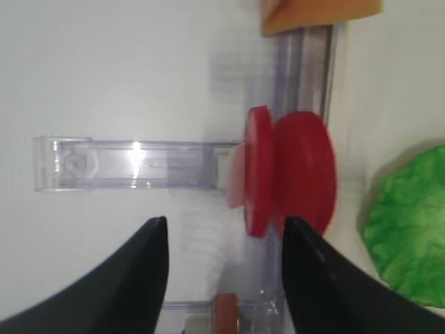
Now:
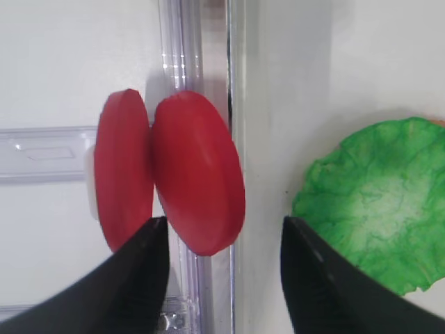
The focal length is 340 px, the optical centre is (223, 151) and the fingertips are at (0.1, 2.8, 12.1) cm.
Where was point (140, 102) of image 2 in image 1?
[270, 117]
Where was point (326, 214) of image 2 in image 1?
[394, 222]
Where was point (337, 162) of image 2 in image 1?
[406, 177]
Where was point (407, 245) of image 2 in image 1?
out of view
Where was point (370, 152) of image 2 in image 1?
[432, 170]
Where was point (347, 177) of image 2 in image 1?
[413, 190]
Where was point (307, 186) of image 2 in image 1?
[381, 195]
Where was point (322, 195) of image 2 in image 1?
[392, 204]
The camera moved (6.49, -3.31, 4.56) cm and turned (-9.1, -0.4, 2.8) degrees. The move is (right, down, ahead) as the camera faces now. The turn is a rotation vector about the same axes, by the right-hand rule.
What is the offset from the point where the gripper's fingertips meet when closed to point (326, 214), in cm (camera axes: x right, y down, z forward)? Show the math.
In image 1: (394, 222)
Lens distortion: small
Corrected for the turn = (394, 222) rotated by (9.1, 0.4, -2.8) degrees = (396, 159)
Shift in x = 396 - 326 = 70 px
Pixels from centre = 396 - 223 = 173 px
Depth = (focal length * move right - pixels from centre * move ahead) / shift = (340 * 6.49 - 173 * 4.56) / 70 = (2206.6 - 788.88) / 70 = 1417.72 / 70 = 20.3 cm
Right of the camera = (x - centre x) * depth / focal length = (326 - 223) * 20.3 / 340 = 6.1 cm
Down from the camera = (y - centre y) * depth / focal length = (214 - 151) * 20.3 / 340 = 3.8 cm
From the fingertips = (right, down, depth) - fingertips = (6.1, 3.8, 20.3) - (0.1, 2.8, 12.1) = (6.0, 1.0, 8.2) cm
Between the fingers? no
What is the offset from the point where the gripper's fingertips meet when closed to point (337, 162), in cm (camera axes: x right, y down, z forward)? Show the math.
In image 1: (406, 177)
Lens distortion: small
Corrected for the turn = (406, 177) rotated by (9.1, 0.4, -2.8) degrees = (409, 114)
Shift in x = 409 - 337 = 72 px
Pixels from centre = 409 - 223 = 186 px
Depth = (focal length * move right - pixels from centre * move ahead) / shift = (340 * 6.49 - 186 * 4.56) / 72 = (2206.6 - 848.16) / 72 = 1358.44 / 72 = 18.9 cm
Right of the camera = (x - centre x) * depth / focal length = (337 - 223) * 18.9 / 340 = 6.3 cm
Down from the camera = (y - centre y) * depth / focal length = (162 - 151) * 18.9 / 340 = 0.6 cm
From the fingertips = (right, down, depth) - fingertips = (6.3, 0.6, 18.9) - (0.1, 2.8, 12.1) = (6.2, -2.2, 6.8) cm
Between the fingers? no
